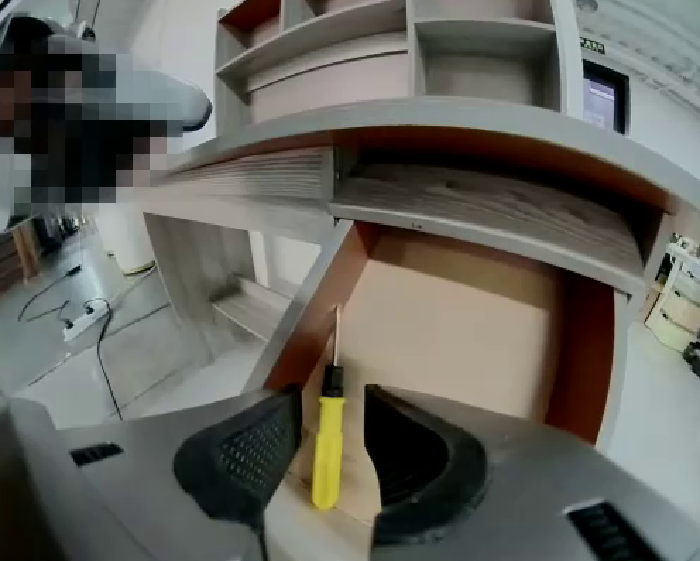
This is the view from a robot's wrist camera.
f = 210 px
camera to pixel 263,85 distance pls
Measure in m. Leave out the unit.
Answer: 0.531
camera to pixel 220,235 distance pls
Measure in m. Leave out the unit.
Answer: 0.647
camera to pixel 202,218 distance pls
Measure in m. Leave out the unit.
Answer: 0.235
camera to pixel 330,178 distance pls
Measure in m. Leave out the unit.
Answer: 0.128
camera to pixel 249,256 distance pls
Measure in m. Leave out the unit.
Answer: 0.766
